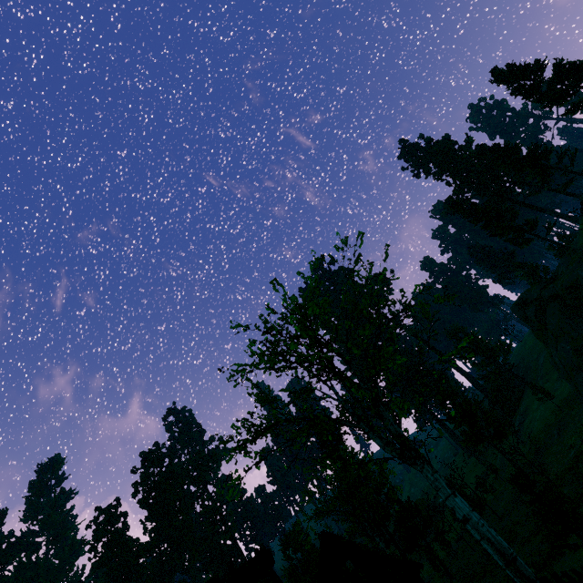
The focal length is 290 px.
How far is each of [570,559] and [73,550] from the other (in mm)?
102330

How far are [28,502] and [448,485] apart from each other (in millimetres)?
110133

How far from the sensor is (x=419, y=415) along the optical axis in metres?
67.1

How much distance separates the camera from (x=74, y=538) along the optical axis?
72875 millimetres

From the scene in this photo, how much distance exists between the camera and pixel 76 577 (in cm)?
6675

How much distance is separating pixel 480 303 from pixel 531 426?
1729 inches

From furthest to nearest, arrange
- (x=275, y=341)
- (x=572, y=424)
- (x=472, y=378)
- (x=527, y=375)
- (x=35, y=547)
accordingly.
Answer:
(x=35, y=547) > (x=472, y=378) > (x=527, y=375) > (x=572, y=424) > (x=275, y=341)

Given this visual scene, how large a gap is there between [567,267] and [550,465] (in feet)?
71.0

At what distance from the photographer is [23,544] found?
69.4m

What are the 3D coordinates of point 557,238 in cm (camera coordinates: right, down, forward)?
(4779, -956, 5228)

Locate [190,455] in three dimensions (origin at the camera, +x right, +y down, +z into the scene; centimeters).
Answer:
(-2404, 3906, 6962)

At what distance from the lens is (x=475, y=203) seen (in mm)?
43594

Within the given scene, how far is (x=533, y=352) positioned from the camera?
58.3 m

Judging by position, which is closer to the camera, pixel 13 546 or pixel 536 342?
pixel 536 342

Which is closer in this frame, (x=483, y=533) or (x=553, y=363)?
(x=483, y=533)

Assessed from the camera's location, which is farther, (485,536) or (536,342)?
(536,342)

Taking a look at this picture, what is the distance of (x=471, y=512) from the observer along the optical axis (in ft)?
33.1

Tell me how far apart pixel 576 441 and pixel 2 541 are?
118298 mm

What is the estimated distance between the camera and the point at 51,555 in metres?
73.9

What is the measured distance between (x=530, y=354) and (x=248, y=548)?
80544mm

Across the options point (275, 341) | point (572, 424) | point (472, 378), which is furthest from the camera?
point (472, 378)

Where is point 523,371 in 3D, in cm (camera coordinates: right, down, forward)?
(4735, 1628, 5953)

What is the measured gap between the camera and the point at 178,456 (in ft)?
243
